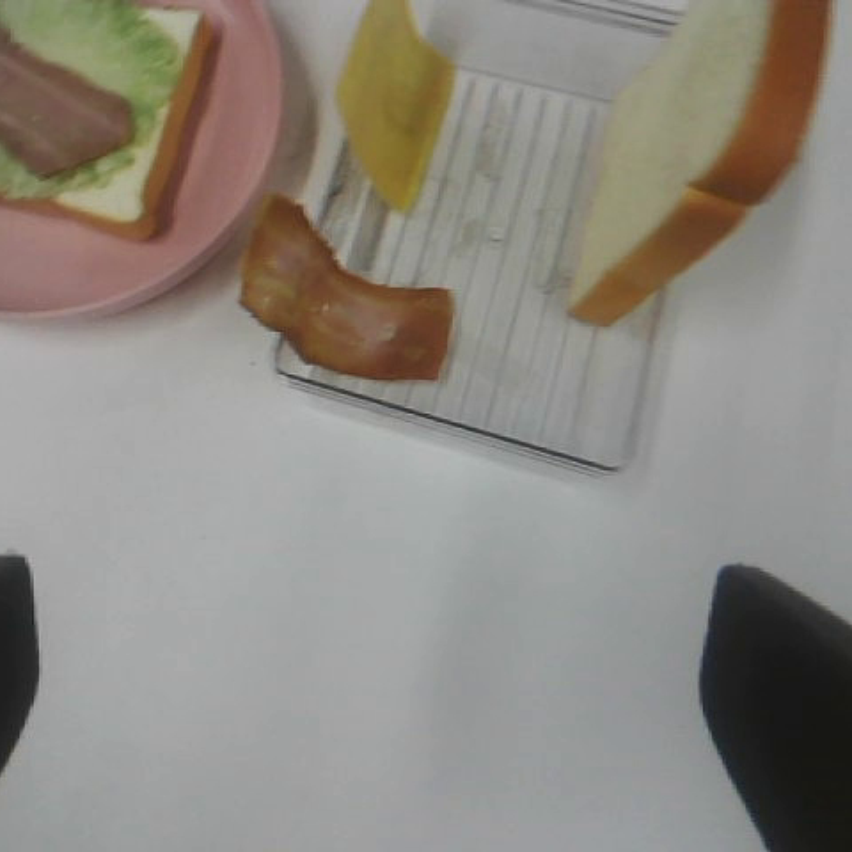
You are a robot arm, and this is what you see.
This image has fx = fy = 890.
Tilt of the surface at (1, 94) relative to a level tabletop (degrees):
0
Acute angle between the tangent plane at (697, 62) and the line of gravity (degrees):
11
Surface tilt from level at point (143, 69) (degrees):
3
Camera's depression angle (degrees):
76
